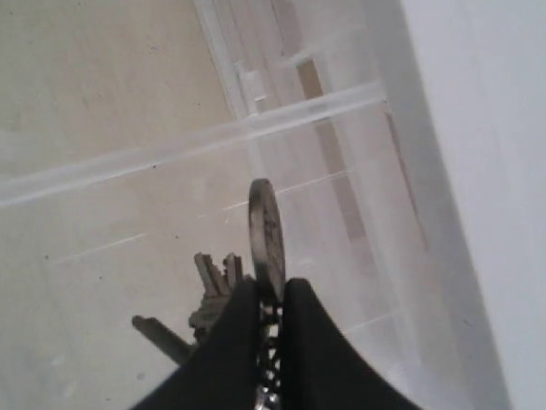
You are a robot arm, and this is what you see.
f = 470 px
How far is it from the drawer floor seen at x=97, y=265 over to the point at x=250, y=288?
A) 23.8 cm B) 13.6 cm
A)

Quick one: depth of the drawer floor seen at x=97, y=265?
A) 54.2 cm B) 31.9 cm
B)

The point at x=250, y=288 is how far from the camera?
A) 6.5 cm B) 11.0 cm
B)

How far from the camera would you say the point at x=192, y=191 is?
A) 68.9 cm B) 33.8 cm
B)

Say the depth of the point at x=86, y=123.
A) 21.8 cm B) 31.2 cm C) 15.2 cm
B)

